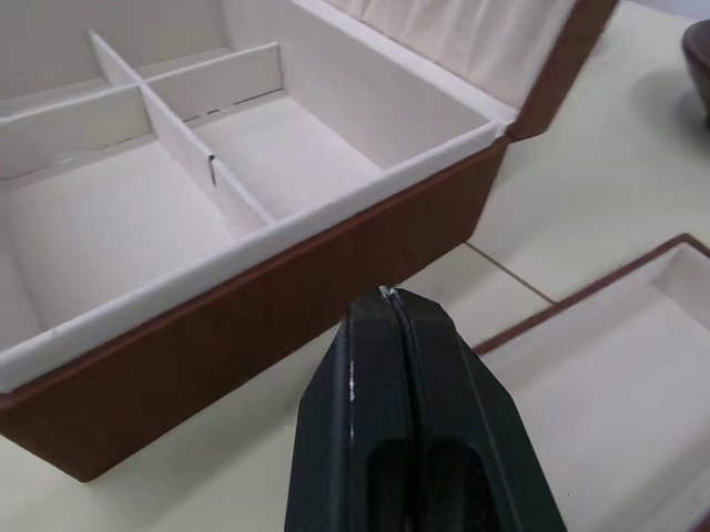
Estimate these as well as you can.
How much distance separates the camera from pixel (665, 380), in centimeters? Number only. 16.3
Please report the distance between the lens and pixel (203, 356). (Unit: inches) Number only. 4.7
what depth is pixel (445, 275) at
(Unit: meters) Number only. 0.188
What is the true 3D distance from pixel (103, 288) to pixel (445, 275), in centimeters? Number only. 13.6
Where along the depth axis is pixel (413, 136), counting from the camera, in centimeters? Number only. 19.7
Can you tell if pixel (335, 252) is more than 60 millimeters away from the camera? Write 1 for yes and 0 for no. 1
